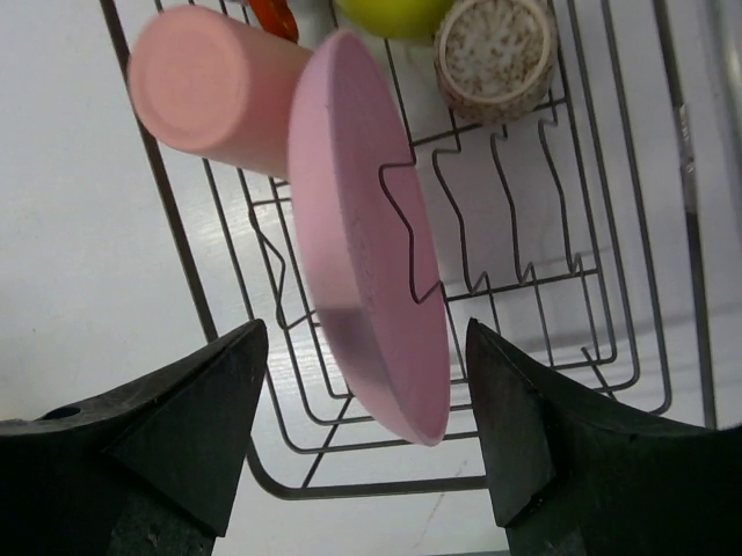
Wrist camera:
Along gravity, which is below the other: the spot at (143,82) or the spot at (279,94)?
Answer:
The spot at (279,94).
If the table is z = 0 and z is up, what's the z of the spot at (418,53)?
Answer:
0.0 inches.
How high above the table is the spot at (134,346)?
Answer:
0.0 inches.
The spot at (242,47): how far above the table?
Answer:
5.8 inches.
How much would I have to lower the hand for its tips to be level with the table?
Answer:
7.8 inches.
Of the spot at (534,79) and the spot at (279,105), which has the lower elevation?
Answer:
The spot at (534,79).
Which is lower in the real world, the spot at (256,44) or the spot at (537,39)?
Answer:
The spot at (537,39).
